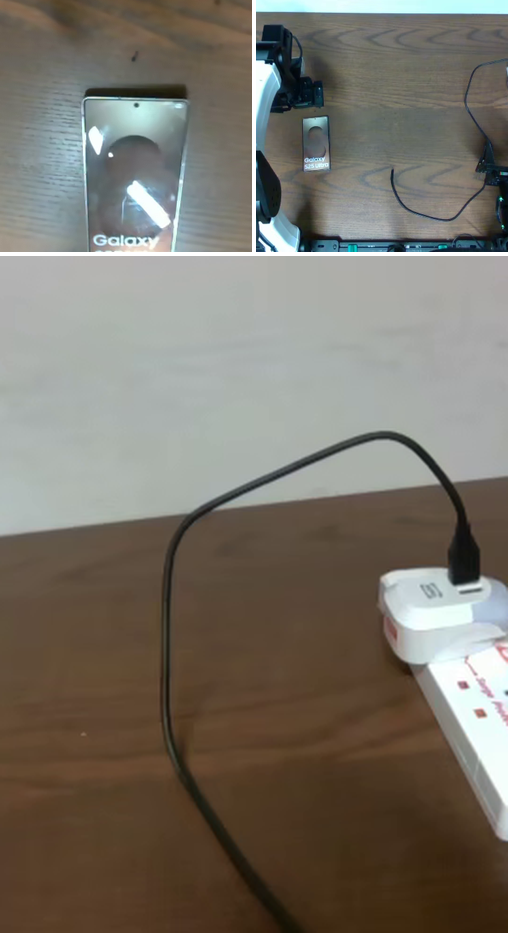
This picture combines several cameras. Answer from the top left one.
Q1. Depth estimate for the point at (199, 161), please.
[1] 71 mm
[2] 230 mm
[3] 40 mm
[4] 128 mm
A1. 2

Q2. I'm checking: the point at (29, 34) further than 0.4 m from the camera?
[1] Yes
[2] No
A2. 2

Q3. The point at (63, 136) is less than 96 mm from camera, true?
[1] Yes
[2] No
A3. 2

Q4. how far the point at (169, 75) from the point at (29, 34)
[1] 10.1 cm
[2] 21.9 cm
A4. 1

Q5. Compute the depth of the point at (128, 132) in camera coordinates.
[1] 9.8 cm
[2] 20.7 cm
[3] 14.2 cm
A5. 2

